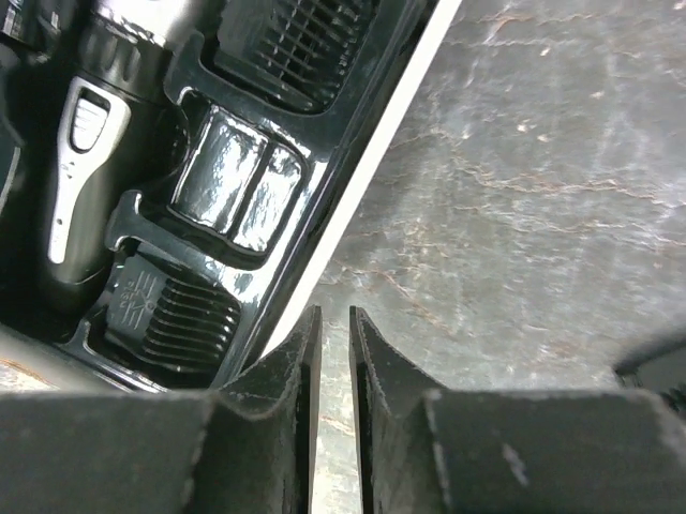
Prompt: how far is the black-and-silver clipper at [110, 149] off the gripper centerline, left or right? Roughly is fine. Write numbers in words.
Response: Eight centimetres left.

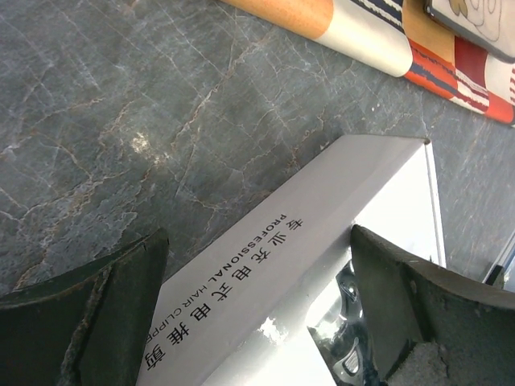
Prompt: how far is the striped patchwork cloth at [389, 35] off the gripper centerline, left or right? Roughly is fine. Write numbers in words.
Response: Eight centimetres right.

